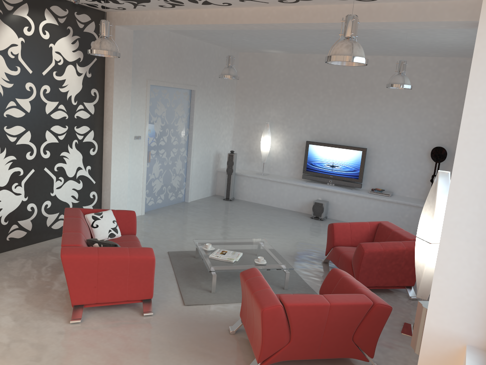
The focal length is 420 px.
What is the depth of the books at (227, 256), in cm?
552.6
